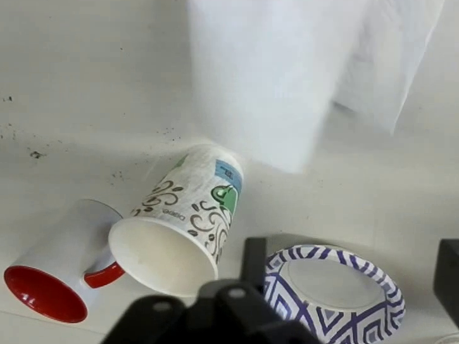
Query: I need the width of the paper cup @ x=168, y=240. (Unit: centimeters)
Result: 7.3 centimeters
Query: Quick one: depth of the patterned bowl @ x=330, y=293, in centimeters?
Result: 50.3 centimeters
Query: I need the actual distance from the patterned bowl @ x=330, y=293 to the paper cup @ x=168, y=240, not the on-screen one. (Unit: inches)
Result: 8.1 inches
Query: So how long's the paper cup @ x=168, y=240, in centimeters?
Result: 12.6 centimeters
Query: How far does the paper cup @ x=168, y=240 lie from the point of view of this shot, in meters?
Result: 0.377 meters
